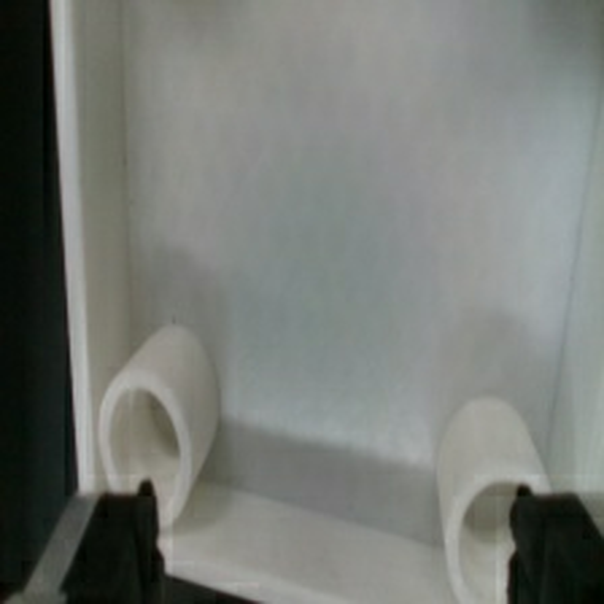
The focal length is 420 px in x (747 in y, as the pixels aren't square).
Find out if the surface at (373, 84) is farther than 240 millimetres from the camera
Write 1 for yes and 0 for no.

0

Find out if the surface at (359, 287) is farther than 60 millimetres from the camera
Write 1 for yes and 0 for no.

1

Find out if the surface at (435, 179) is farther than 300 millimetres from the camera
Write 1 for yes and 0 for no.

0

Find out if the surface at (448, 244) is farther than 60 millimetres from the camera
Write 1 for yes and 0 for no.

1

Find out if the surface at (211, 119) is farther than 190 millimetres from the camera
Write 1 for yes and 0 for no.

0

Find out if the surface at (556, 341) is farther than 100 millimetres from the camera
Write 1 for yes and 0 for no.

1

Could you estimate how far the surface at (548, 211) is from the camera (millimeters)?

132

